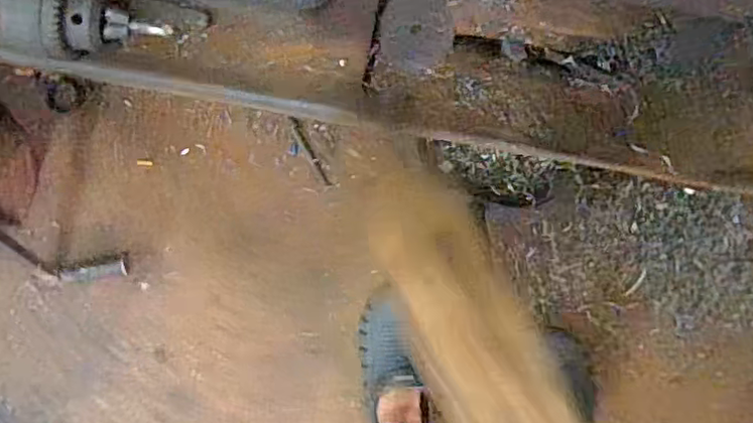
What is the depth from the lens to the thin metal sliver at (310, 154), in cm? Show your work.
Opposite edges: (291, 116), (326, 185)
Physical span parallel to the image plane ≈ 13.3 cm
Span in the image = √((326 - 291)² + (185 - 116)²) = 77 px
Focal length ≈ 630 px
Depth = focal length · physical span / span in the image = 630 · 13.3 / 77 = 108.8 cm
